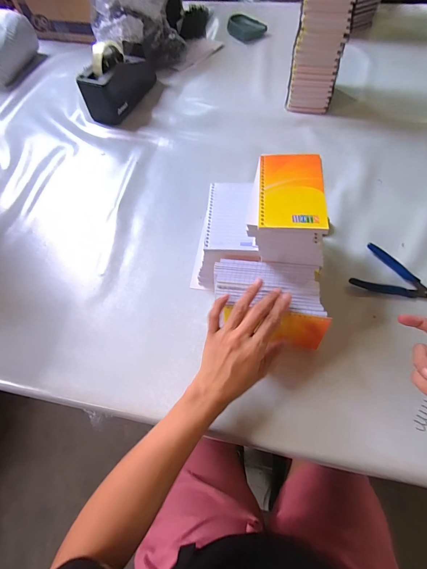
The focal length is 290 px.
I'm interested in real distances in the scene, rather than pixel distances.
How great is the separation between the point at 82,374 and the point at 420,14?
3.809 ft

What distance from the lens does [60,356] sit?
16.84 inches

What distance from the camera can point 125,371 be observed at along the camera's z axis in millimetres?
413

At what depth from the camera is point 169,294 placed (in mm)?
465

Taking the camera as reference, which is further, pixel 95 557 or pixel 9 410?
pixel 9 410

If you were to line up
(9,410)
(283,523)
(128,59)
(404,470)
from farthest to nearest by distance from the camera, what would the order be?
(9,410), (128,59), (283,523), (404,470)

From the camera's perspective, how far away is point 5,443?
1.06m

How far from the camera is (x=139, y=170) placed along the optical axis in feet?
1.96

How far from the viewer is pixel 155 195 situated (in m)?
0.56

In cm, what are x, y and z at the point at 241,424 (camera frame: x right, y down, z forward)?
(3.5, 17.6, 36.3)

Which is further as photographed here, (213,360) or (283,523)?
(283,523)

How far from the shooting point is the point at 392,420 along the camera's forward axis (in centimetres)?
36.1

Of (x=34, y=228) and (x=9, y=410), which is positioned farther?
(x=9, y=410)

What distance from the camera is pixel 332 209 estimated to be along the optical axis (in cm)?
51.9

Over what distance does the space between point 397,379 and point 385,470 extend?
10.9 centimetres

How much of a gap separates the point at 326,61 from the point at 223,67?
29.6cm

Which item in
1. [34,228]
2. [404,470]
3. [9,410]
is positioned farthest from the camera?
[9,410]

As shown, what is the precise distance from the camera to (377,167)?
565 millimetres

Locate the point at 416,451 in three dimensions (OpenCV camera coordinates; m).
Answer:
(0.239, 0.197, 0.340)

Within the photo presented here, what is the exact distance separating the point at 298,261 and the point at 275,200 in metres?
0.08

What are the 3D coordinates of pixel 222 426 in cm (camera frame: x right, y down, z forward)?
(1.1, 17.7, 35.9)

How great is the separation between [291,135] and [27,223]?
56.3 cm

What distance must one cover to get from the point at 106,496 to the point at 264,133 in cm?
67.7
